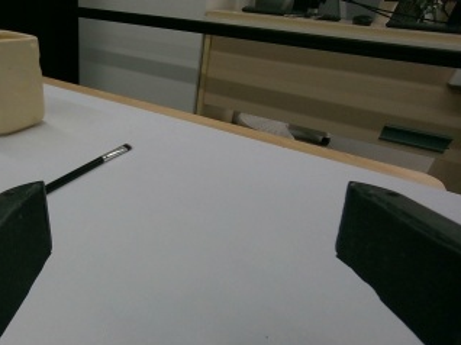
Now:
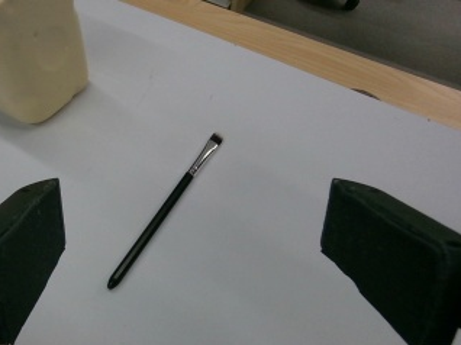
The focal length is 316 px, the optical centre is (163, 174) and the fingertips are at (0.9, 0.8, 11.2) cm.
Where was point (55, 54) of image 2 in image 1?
[21, 86]
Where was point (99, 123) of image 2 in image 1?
[45, 138]
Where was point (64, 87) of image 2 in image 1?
[25, 113]
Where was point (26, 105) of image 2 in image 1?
out of view
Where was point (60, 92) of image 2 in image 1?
[21, 115]
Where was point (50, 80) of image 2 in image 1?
[14, 102]
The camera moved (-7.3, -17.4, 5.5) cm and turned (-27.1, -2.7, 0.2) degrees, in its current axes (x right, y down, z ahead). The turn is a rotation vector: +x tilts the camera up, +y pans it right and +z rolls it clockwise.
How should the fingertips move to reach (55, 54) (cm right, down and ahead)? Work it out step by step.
In image 1: (21, 86)
Lens distortion: small
With the camera's turn undone = (21, 86) rotated by (27.1, 2.7, -0.2) degrees = (-2, -111)
Shift in y = -111 - 54 = -165 px
Pixels from centre = -111 - 174 = -285 px
Depth = (focal length × move down - pixels from centre × move ahead) / shift = (316 × (-17.4) - (-285) × 5.5) / (-165) = (-5498.4 - (-1567.5)) / (-165) = -3930.9 / (-165) = 23.8 cm
Right of the camera = (x - centre x) × depth / focal length = (55 - 163) × 23.8 / 316 = -8.1 cm
Down from the camera = (y - centre y) × depth / focal length = (54 - 174) × 23.8 / 316 = -9.0 cm
From the fingertips = (right, down, depth) - fingertips = (-8.1, -9.0, 23.8) - (0.9, 0.8, 11.2) = (-9.0, -9.8, 12.6) cm
Is that point where the fingertips would close? no
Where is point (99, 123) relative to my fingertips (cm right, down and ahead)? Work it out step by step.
In image 1: (45, 138)
Lens distortion: small
With the camera's turn undone = (45, 138) rotated by (27.1, 2.7, -0.2) degrees = (41, -33)
Shift in y = -33 - 123 = -156 px
Pixels from centre = -33 - 174 = -207 px
Depth = (focal length × move down - pixels from centre × move ahead) / shift = (316 × (-17.4) - (-207) × 5.5) / (-156) = (-5498.4 - (-1138.5)) / (-156) = -4359.9 / (-156) = 27.9 cm
Right of the camera = (x - centre x) × depth / focal length = (99 - 163) × 27.9 / 316 = -5.7 cm
Down from the camera = (y - centre y) × depth / focal length = (123 - 174) × 27.9 / 316 = -4.5 cm
From the fingertips = (right, down, depth) - fingertips = (-5.7, -4.5, 27.9) - (0.9, 0.8, 11.2) = (-6.6, -5.3, 16.7) cm
Is that point where the fingertips would close? no
